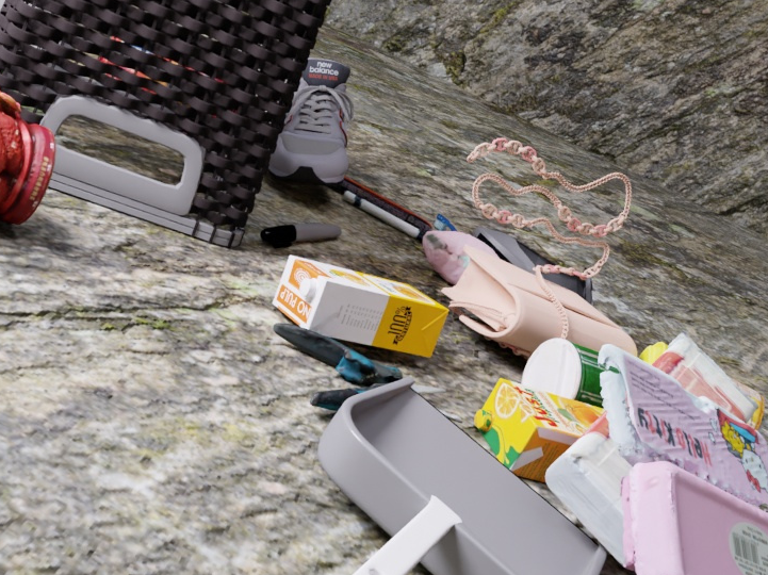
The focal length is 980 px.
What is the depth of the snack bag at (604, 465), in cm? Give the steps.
Edge pixels: (723, 368), (576, 518)
Actual span parallel to the image plane ≈ 14.2 cm
Span in the image = sqrt((723 - 576)^2 + (518 - 368)^2) = 210 px
Distance from the camera = focal length * actual span / span in the image = 980 * 14.2 / 210 = 66.3 cm
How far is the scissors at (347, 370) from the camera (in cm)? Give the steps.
Edge pixels: (273, 326), (395, 381)
Actual span parallel to the image plane ≈ 9.0 cm
Span in the image = sqrt((395 - 273)^2 + (381 - 326)^2) = 134 px
Distance from the camera = focal length * actual span / span in the image = 980 * 9.0 / 134 = 65.8 cm
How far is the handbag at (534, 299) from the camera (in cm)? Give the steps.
Edge pixels: (522, 142), (522, 355)
Actual span parallel to the image plane ≈ 18.8 cm
Span in the image = 355 - 142 = 213 px
Distance from the camera = focal length * actual span / span in the image = 980 * 18.8 / 213 = 86.5 cm
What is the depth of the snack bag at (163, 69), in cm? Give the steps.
Edge pixels: (106, 38), (224, 84)
Actual span parallel to the image plane ≈ 14.2 cm
Span in the image = sqrt((224 - 106)^2 + (84 - 38)^2) = 127 px
Distance from the camera = focal length * actual span / span in the image = 980 * 14.2 / 127 = 109.6 cm
